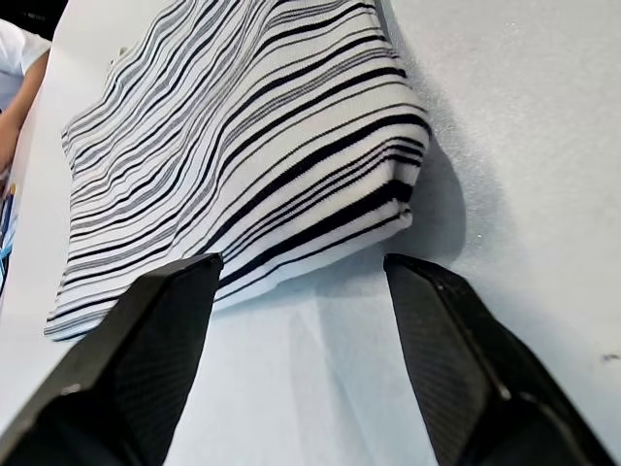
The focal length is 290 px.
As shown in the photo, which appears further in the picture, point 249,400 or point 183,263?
point 249,400

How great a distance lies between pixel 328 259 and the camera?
0.10 meters

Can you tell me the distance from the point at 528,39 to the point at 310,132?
0.08 m

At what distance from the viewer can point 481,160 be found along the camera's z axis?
0.10 m

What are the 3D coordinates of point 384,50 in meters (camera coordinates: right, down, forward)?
(0.024, -0.067, 0.099)

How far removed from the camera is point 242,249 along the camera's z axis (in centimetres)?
11.9

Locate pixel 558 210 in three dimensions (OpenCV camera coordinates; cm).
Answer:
(7.0, -1.1, 8.4)

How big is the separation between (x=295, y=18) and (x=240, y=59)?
48 mm

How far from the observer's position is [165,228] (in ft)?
0.60

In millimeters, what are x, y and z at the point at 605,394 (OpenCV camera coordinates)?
(75, 37, 74)

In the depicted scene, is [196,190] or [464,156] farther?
[196,190]

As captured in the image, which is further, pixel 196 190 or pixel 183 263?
pixel 196 190

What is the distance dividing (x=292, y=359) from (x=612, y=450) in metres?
0.10

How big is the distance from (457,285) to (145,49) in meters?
0.30

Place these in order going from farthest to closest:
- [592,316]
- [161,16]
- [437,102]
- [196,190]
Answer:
[161,16] → [196,190] → [437,102] → [592,316]

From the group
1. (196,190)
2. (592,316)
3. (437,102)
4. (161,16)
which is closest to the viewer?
(592,316)

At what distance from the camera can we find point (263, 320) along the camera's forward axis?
0.14 metres

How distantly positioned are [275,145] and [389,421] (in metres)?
0.11

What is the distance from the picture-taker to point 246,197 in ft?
0.38

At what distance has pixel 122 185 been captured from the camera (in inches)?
8.98

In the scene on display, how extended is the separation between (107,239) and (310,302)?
0.18 meters

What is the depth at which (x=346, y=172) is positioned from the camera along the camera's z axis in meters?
0.09

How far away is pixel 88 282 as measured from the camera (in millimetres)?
220
